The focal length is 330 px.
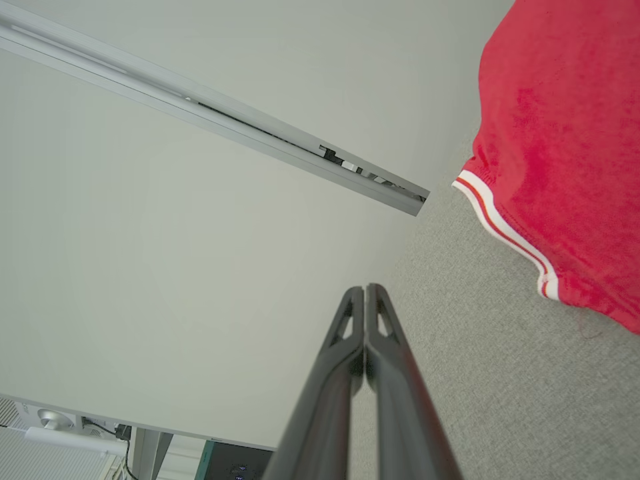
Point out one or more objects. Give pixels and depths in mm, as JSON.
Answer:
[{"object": "garment", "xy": [603, 134], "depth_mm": 133}]

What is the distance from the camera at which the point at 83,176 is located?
2.384ft

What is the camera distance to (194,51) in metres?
0.635

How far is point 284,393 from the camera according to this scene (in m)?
0.945

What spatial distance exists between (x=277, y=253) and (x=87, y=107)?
1.463 ft

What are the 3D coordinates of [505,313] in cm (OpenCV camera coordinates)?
(11.5, 4.6, 18.9)

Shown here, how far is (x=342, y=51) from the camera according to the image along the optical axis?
61.4cm

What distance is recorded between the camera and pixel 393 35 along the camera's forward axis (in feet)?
1.956

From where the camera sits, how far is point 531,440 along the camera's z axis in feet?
0.466

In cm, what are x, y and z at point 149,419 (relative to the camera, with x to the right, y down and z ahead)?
(-50.8, 53.8, 99.8)

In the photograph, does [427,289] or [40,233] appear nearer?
[427,289]

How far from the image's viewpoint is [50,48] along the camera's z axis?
642 mm

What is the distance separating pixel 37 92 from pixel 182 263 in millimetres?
405

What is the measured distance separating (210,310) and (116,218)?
285 millimetres

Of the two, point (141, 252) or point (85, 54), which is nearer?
point (85, 54)

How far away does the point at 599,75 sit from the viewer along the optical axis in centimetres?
13.7

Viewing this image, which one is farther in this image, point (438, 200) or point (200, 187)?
point (200, 187)

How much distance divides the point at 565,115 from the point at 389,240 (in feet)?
1.988
